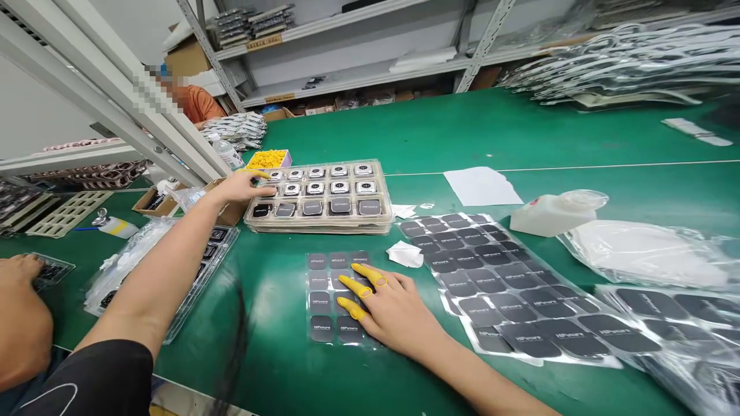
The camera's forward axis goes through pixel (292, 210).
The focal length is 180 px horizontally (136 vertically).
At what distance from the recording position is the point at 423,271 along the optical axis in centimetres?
32.1

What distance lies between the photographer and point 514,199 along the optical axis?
0.371 meters

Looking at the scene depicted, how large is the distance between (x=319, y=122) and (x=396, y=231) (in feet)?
2.855

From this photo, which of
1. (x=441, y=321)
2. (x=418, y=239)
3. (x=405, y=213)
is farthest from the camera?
(x=405, y=213)

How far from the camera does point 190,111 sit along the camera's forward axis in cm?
104.5

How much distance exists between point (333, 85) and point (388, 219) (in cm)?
176.0

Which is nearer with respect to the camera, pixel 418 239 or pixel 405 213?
pixel 418 239

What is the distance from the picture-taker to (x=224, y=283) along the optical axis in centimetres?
40.9

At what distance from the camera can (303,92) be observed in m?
1.554

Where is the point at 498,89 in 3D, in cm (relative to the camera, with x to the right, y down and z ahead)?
(77.5, -60.7, 69.2)

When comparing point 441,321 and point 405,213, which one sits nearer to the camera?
point 441,321

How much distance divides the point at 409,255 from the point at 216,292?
0.397m

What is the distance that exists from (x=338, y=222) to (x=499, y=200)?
0.341 meters

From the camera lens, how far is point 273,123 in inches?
47.39

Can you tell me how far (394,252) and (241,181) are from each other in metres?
0.345

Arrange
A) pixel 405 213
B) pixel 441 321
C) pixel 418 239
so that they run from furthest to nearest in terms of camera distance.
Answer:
pixel 405 213 > pixel 418 239 > pixel 441 321

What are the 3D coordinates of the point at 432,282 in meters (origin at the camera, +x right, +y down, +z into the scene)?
(0.233, 0.157, 0.308)

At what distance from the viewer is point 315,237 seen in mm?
414

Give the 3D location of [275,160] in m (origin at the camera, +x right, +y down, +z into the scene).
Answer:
(-0.054, -0.206, 0.560)

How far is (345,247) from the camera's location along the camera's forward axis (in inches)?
15.21

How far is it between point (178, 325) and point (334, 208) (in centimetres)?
41.2

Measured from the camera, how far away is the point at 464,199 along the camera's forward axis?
400 millimetres
